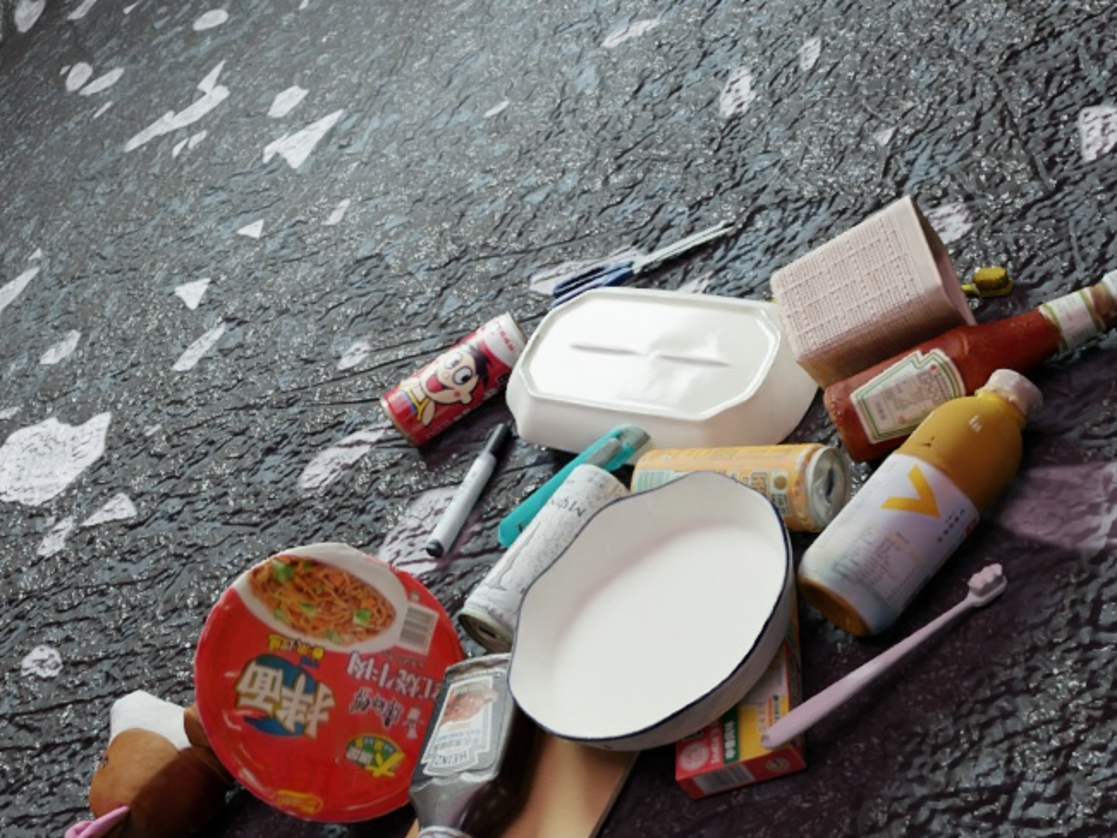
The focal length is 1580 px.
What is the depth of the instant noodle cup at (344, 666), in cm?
109.8
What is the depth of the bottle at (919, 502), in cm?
97.0
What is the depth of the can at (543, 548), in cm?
111.7
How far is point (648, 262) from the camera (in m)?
1.32
